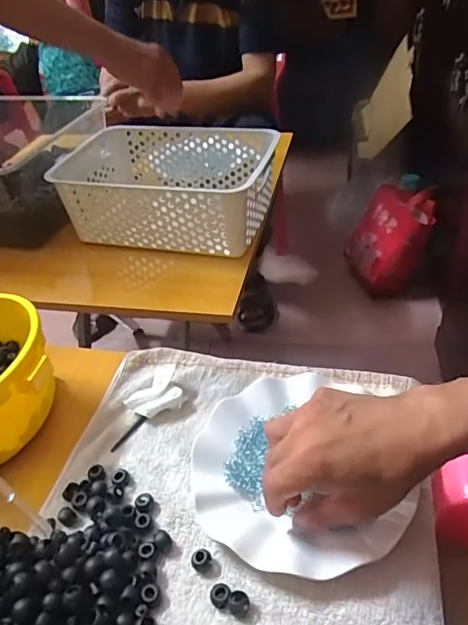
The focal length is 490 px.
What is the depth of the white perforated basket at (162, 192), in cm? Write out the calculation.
Endpoints: (45, 175), (272, 196)
Real size ≈ 35.1 cm
Size in the image = √((272 − 45)² + (196 − 175)²) = 228 px
Distance = focal length × real size ÷ size in the image = 490 × 35.1 ÷ 228 = 75.4 cm
